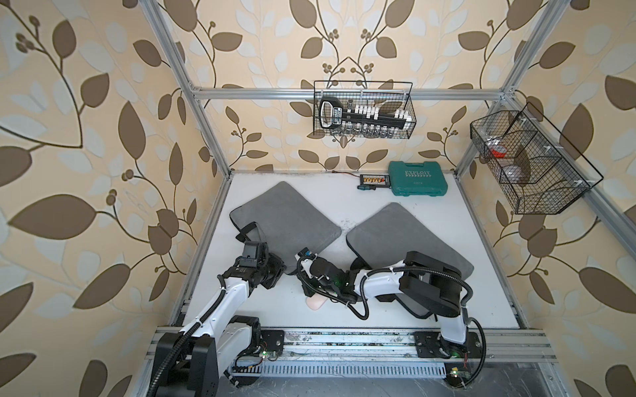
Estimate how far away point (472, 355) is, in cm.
73.4
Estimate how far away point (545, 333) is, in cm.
77.6
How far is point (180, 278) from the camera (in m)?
0.923
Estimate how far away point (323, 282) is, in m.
0.691
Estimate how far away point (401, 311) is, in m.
0.821
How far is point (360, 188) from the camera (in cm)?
115.8
